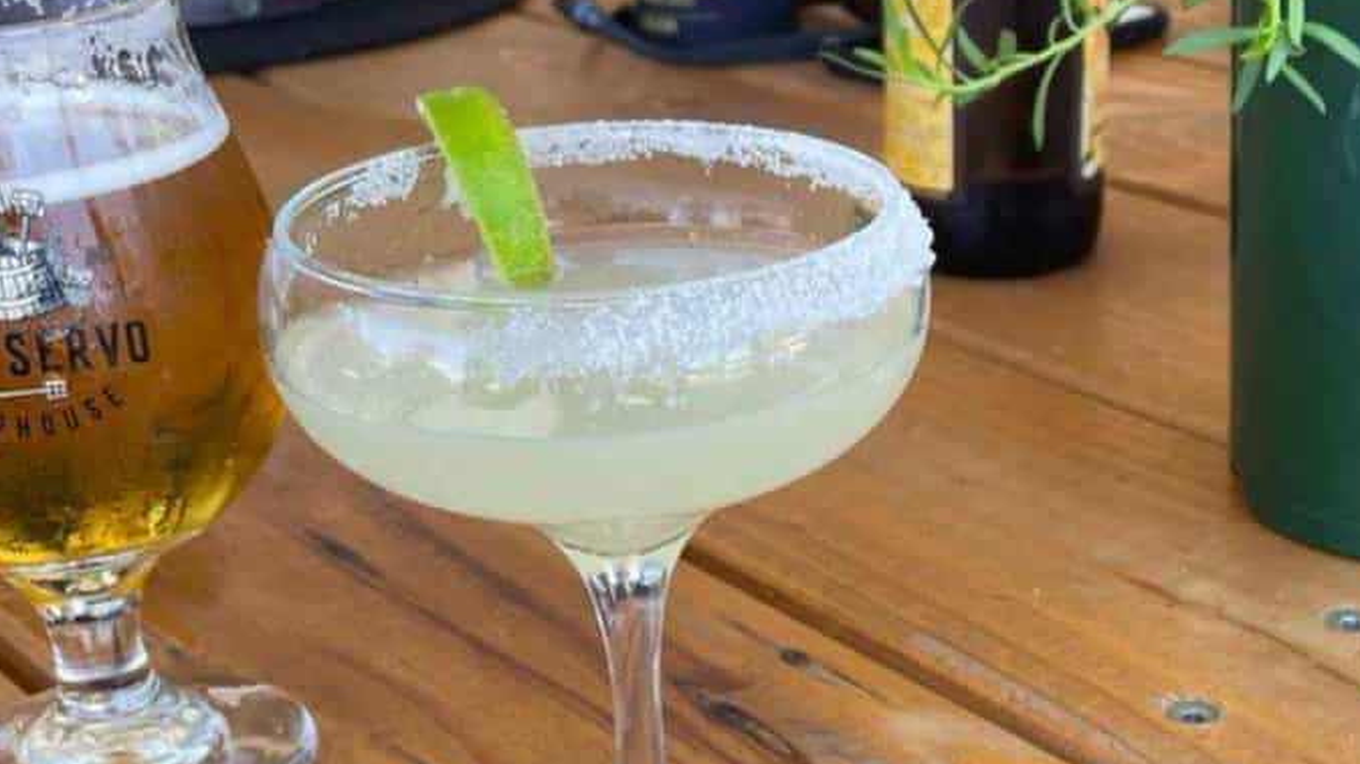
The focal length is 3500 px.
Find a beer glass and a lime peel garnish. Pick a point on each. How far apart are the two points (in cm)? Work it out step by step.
Beer glass: pixel (23, 346), depth ~ 57.5 cm
Lime peel garnish: pixel (490, 182), depth ~ 53.9 cm
Gap in the image plane ~ 8.3 cm
Depth gap = 57.5 - 53.9 = 3.6 cm
Distance = sqrt(gap in the image plane**2 + depth gap**2) = sqrt(8.3**2 + 3.6**2) = 9.0 cm
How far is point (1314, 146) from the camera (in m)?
0.65
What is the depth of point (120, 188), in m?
0.58
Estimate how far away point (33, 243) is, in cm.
57.2
